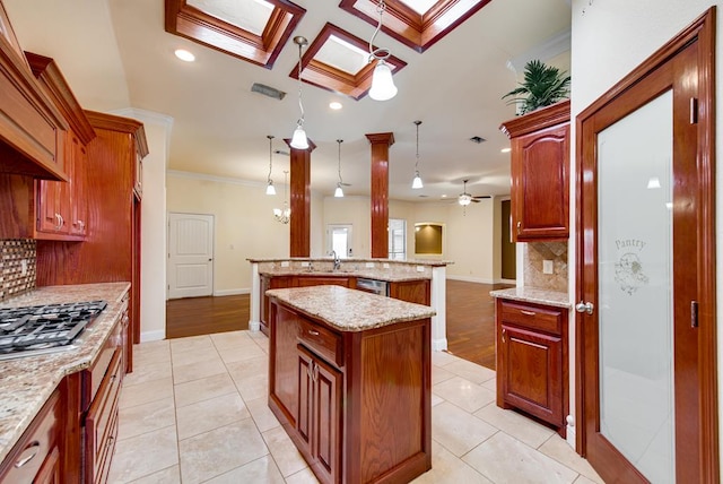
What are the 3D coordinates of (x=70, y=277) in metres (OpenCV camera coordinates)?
(-2.49, 0.31, 2.55)

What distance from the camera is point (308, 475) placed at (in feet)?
5.17

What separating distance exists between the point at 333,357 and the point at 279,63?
2.67 m

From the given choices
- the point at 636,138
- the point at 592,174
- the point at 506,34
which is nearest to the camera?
the point at 636,138

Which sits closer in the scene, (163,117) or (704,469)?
(704,469)

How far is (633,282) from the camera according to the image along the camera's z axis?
4.66 ft

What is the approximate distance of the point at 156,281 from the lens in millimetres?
3703

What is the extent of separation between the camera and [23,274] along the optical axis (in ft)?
7.18

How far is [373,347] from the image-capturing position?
140 cm

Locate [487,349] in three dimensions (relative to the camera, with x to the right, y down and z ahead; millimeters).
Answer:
(1490, 1276, 3514)

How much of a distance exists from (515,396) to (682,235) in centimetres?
151

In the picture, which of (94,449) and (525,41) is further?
(525,41)

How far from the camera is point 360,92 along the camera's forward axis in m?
3.25

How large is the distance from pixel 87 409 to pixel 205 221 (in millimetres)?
6488

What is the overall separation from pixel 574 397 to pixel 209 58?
3.79 metres

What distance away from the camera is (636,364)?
55.0 inches

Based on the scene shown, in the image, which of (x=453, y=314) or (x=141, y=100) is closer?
(x=141, y=100)

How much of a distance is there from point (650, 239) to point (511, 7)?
1811 millimetres

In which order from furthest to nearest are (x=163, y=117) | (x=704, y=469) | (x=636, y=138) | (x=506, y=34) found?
(x=163, y=117), (x=506, y=34), (x=636, y=138), (x=704, y=469)

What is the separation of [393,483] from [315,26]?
3027 millimetres

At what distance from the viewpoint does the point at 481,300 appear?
6.49 meters

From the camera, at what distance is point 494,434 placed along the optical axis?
193 centimetres

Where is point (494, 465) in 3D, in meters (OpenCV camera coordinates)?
(0.74, 1.25, 1.66)
